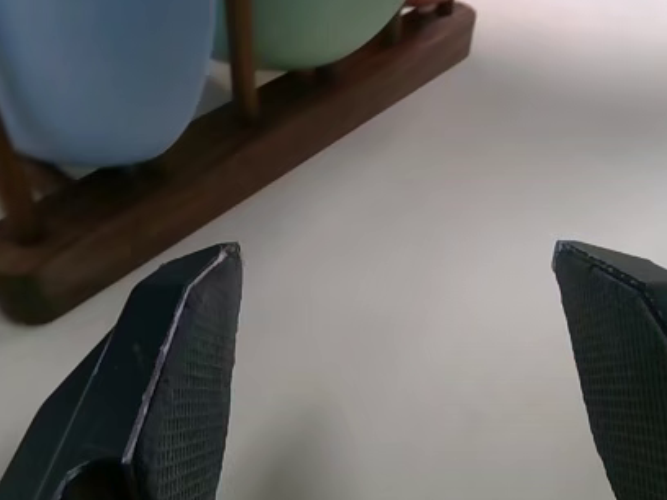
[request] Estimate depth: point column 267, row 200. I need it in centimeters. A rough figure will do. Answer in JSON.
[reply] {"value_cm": 22}
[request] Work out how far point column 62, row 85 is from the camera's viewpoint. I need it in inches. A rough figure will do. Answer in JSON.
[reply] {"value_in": 5}
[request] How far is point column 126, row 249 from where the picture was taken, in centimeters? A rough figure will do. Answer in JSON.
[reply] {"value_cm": 18}
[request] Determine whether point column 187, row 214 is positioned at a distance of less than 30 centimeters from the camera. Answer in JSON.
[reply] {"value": true}
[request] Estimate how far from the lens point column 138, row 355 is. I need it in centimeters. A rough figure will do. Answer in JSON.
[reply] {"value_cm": 7}
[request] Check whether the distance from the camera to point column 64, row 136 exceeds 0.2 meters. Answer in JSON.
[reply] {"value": false}
